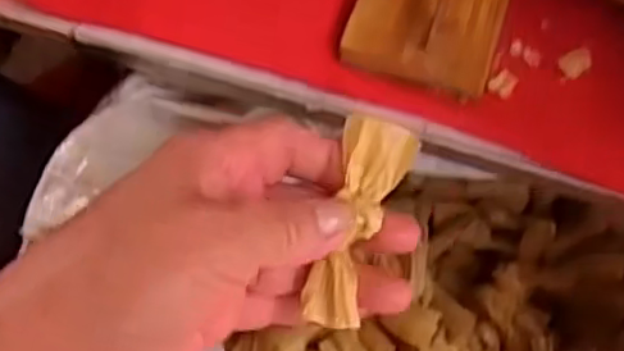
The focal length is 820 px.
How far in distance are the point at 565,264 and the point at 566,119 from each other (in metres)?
0.205

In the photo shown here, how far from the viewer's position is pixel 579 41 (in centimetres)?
34.2

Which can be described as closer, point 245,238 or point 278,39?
point 245,238

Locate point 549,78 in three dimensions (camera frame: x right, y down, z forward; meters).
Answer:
(0.097, -0.040, 0.336)

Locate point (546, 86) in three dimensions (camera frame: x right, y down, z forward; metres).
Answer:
(0.096, -0.036, 0.335)

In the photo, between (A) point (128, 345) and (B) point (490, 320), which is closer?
(A) point (128, 345)

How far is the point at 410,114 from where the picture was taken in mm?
334

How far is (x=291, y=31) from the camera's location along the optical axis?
350 millimetres

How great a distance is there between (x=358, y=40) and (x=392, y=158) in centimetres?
6.3

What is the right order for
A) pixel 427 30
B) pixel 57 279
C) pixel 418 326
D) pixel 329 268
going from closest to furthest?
pixel 57 279 < pixel 329 268 < pixel 427 30 < pixel 418 326

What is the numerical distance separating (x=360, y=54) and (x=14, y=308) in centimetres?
16.7

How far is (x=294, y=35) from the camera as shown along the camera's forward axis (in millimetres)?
349

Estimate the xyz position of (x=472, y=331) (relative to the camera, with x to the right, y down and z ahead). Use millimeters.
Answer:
(90, 87, 460)

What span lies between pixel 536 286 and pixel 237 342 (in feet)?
0.664

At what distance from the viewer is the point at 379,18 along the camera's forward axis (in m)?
0.331

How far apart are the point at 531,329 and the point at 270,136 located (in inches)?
10.44

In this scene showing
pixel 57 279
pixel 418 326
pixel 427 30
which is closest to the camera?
pixel 57 279

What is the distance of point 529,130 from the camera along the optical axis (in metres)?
0.331

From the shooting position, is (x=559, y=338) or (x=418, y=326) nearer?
(x=418, y=326)

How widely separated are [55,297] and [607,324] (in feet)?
1.199

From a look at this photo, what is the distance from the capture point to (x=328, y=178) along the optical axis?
0.988 feet

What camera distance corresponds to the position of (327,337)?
1.326 feet

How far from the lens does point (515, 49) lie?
0.341 meters
